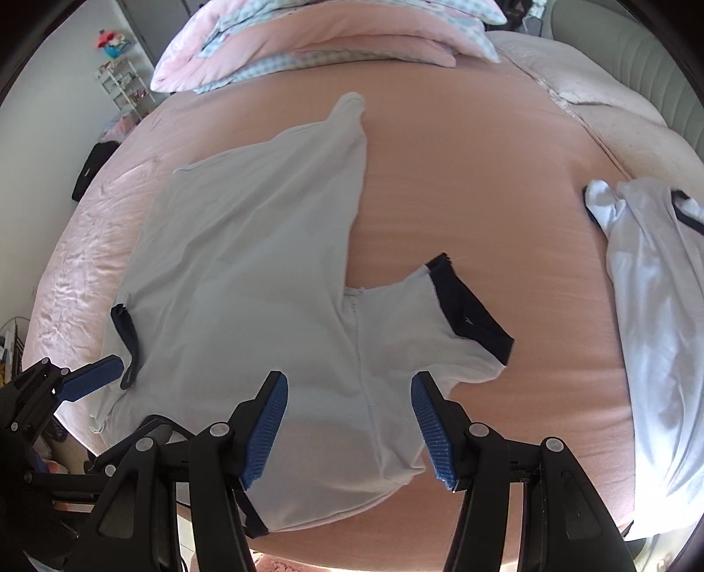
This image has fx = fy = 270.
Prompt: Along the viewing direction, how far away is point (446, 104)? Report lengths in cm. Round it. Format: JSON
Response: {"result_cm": 32}

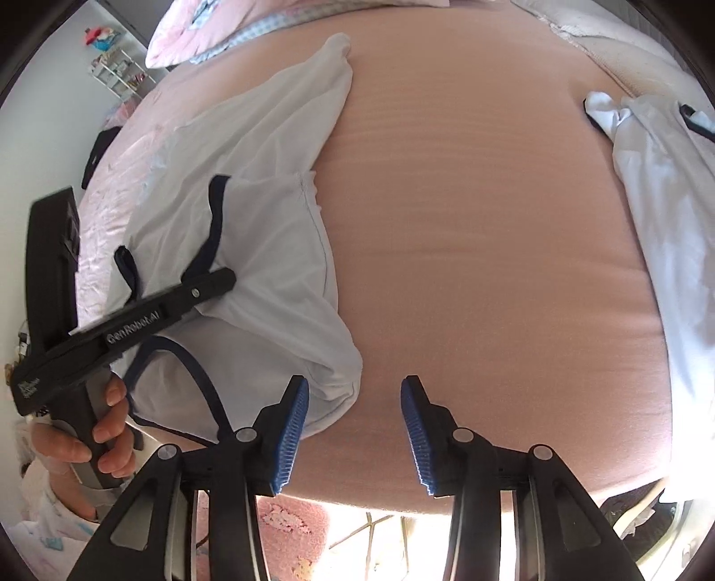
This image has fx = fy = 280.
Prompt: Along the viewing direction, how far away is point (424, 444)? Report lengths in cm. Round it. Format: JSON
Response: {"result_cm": 8}

